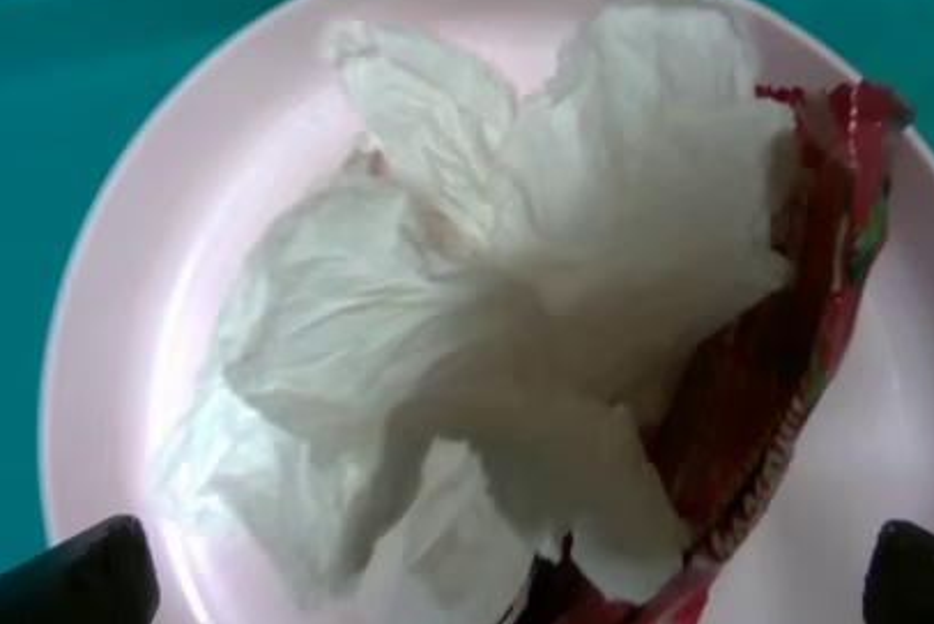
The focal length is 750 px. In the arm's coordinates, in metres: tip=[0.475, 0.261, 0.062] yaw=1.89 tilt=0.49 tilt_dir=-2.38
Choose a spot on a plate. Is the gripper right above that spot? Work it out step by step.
Plate: pixel (923, 445)
Going straight down, the gripper lands at: (567, 463)
Offset right in the picture ≈ 0.064 m
Offset up in the picture ≈ 0.007 m
Picture right, in the arm's axes = (cos(yaw), sin(yaw)) = (cos(1.89), sin(1.89)) = (-0.314, 0.949)
Picture up, in the arm's axes = (-sin(yaw), cos(yaw)) = (-0.949, -0.314)
Move = offset right × picture right + offset up × picture up = 0.064 × (-0.314, 0.949) + 0.007 × (-0.949, -0.314) = (-0.027, 0.059) m
New position = tip + move = (0.475, 0.261) + (-0.027, 0.059) = (0.448, 0.320) m
Length of the move = √((-0.027)² + 0.059²) = 0.065 m
Lined up (within 0.02 m)? 0.065 ≥ 0.02, so no
